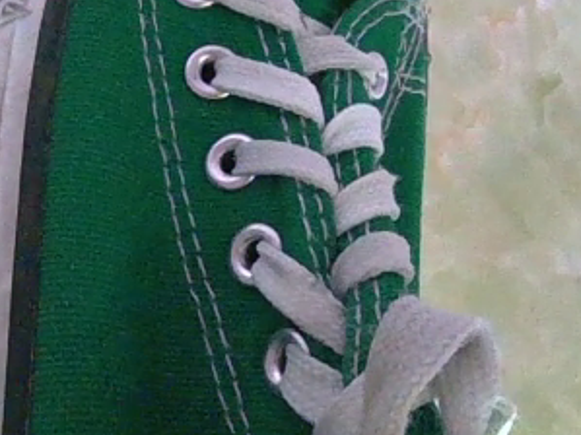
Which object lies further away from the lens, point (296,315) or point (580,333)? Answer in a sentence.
Ranking point (296,315) and point (580,333) by depth, the farther comes out as point (580,333).
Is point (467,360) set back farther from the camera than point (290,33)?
No.
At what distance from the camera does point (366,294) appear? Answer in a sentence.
The camera sees point (366,294) at a depth of 11.3 cm.
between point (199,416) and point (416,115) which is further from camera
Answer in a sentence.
Of point (199,416) and point (416,115), the one with the larger depth is point (416,115).
